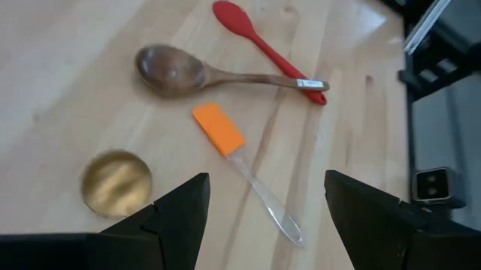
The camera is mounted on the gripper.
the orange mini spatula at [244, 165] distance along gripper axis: 0.128m.
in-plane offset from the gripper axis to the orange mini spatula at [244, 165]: 0.008m to the left, then 0.057m down.
